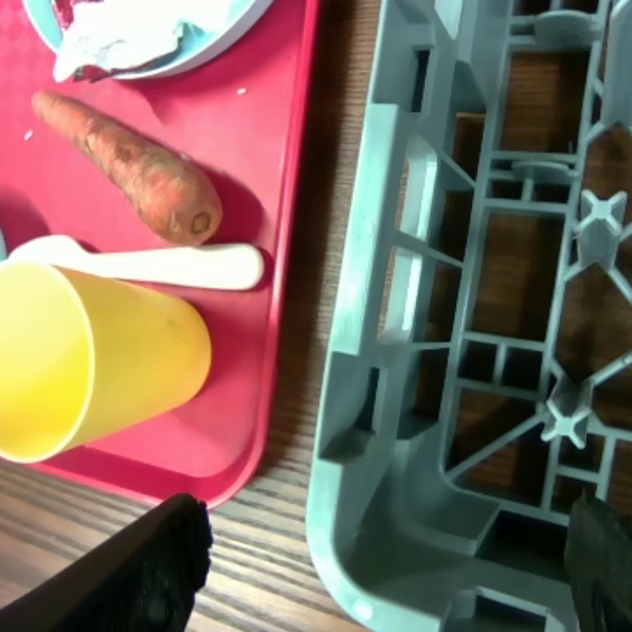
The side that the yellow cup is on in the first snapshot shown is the left.
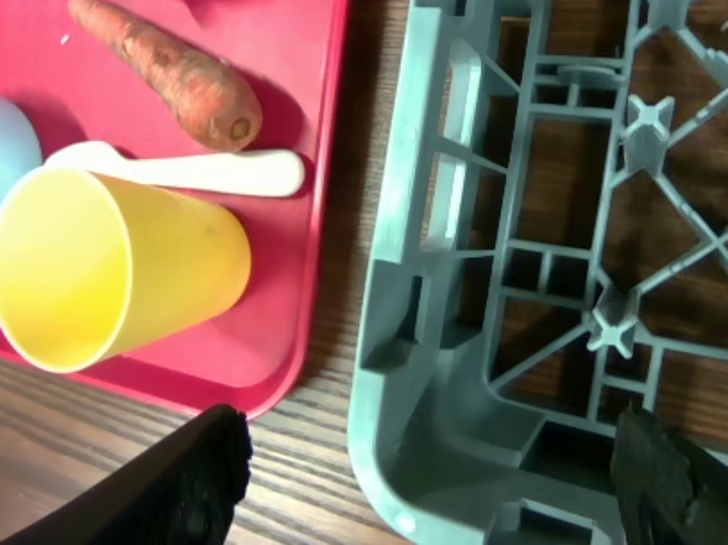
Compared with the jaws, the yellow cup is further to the left in the image.
